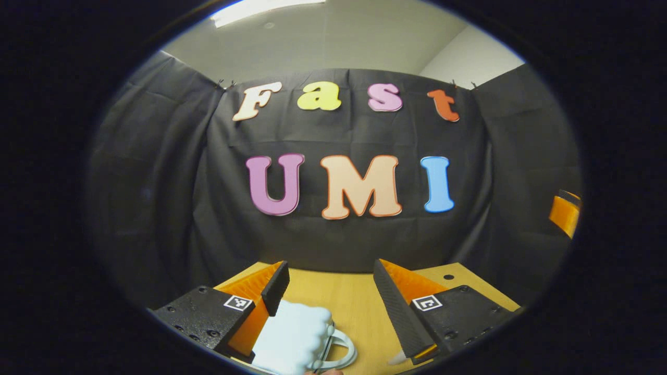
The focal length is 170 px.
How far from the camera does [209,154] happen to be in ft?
2.55

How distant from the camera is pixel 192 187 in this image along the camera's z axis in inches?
28.35

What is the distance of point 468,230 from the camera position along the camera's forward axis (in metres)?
0.62

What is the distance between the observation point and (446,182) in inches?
25.38

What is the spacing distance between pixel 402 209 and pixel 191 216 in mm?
1122

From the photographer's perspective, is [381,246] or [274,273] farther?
[381,246]

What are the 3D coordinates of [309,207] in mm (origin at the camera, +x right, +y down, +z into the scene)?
(-102, 80, 711)

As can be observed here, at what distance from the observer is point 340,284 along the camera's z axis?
23.26 inches

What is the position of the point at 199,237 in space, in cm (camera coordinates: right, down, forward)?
(-78.4, 31.2, 71.4)

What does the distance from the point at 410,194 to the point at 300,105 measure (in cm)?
71.7

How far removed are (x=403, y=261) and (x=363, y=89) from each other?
994 millimetres

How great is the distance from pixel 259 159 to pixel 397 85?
0.85 metres

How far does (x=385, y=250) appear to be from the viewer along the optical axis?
68.1 cm

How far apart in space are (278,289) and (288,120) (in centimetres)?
80.5

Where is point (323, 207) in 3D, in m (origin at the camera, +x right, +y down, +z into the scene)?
(-0.039, 0.079, 0.703)

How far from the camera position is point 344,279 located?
629mm

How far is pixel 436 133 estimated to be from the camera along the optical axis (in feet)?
2.16

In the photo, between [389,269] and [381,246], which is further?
[381,246]

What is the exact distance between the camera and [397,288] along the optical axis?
0.280 feet

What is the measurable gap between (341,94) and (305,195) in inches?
23.51
